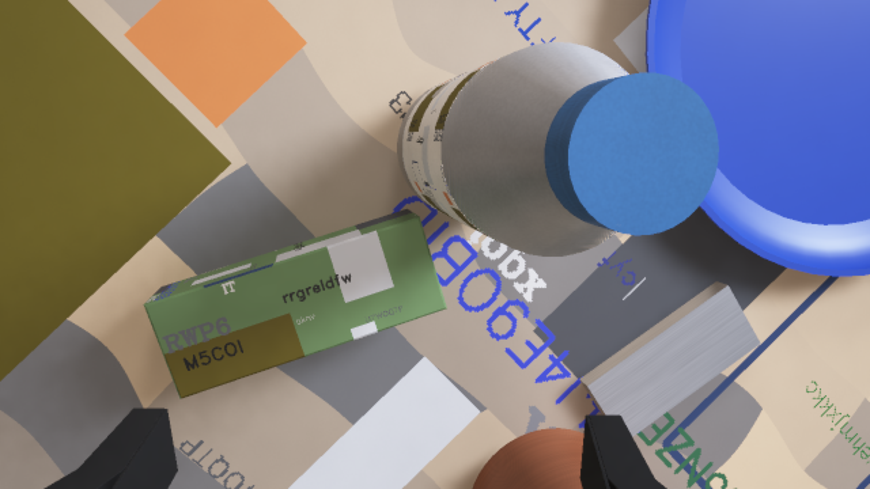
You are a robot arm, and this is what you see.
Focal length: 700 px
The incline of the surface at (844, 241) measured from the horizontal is 21 deg.
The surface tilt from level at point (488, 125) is 66 deg.
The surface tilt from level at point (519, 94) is 66 deg.
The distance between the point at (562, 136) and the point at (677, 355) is 20 centimeters.
